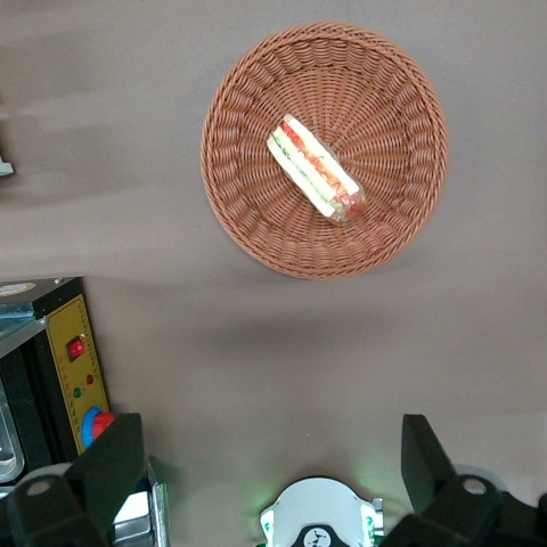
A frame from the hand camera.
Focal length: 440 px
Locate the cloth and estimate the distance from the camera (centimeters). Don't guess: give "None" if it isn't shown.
None
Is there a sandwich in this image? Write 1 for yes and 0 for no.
1
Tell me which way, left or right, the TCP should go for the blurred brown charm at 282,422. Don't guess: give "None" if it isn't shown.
None
